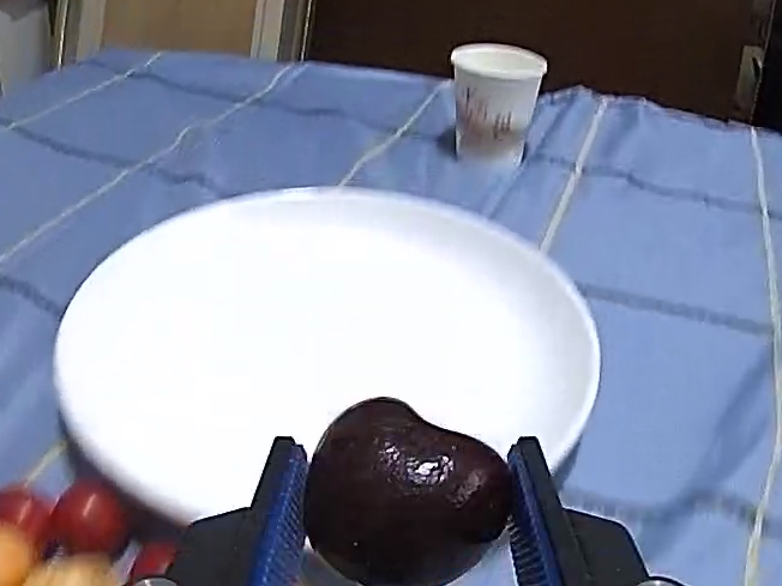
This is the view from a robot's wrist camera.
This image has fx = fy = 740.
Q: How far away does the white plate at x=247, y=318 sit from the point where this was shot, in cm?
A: 39.2 centimeters.
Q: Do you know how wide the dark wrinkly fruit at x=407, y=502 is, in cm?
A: 3.1 centimeters.
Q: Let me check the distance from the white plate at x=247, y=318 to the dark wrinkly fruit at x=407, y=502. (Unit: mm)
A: 299 millimeters.
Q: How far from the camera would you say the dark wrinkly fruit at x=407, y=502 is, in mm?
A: 106 millimeters.
